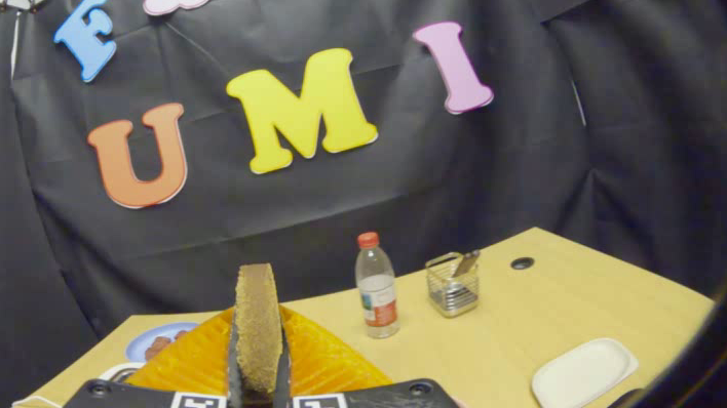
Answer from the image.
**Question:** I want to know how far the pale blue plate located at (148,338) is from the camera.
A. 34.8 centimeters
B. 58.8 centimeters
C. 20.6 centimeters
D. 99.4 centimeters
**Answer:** B. 58.8 centimeters

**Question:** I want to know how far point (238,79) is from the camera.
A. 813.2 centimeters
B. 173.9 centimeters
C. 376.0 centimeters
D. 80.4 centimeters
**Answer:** D. 80.4 centimeters

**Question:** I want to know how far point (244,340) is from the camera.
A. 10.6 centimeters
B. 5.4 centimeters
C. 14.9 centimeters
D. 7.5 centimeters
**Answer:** A. 10.6 centimeters

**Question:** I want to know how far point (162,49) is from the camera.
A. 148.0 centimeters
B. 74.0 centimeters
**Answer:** B. 74.0 centimeters

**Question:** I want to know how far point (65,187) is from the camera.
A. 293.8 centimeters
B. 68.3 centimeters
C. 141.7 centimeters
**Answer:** B. 68.3 centimeters

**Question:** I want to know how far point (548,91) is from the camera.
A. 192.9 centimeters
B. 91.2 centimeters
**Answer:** B. 91.2 centimeters

